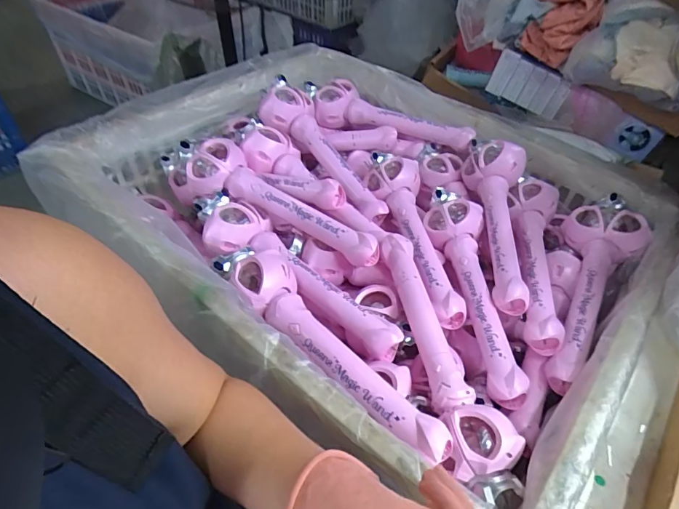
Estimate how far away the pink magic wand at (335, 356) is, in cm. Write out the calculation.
Endpoints: (236, 253), (445, 460)
Physical size: about 33.9 cm
Size in pixels = sqrt((445 - 236)^2 + (460 - 253)^2) = 294 px
Focal length: about 430 px
Depth = focal length * physical size / size in pixels = 430 * 33.9 / 294 = 49.6 cm
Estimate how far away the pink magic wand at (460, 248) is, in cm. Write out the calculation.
Endpoints: (442, 188), (523, 402)
Physical size: about 33.3 cm
Size in pixels = sqrt((523 - 442)^2 + (402 - 188)^2) = 229 px
Depth = focal length * physical size / size in pixels = 430 * 33.3 / 229 = 62.5 cm
